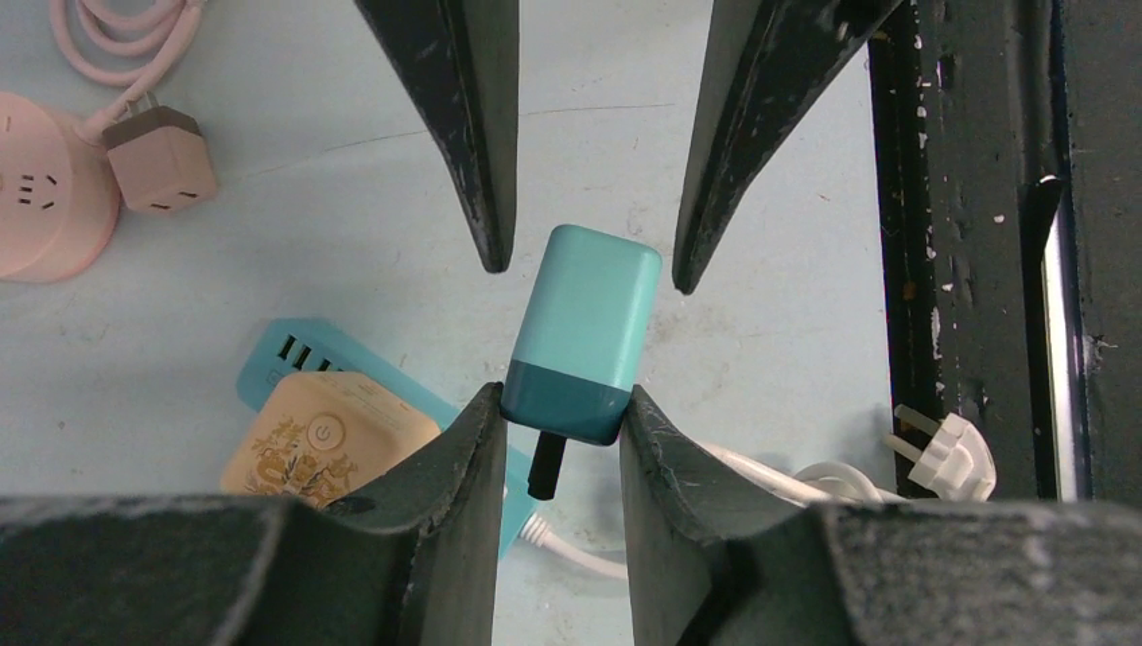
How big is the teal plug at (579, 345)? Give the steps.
True size ≈ 6.1 cm
Opposite edges: (537, 497), (610, 236)
Apparent size = √((610 - 537)² + (497 - 236)²) = 271 px
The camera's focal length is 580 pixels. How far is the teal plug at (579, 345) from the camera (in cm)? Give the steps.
Distance = focal length · true size / apparent size = 580 · 6.1 / 271 = 13.1 cm
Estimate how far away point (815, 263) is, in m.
0.279
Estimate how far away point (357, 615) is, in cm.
4.8
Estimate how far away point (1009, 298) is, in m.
0.264
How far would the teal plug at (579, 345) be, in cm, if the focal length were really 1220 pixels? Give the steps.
Distance = focal length · true size / apparent size = 1220 · 6.1 / 271 = 27.5 cm
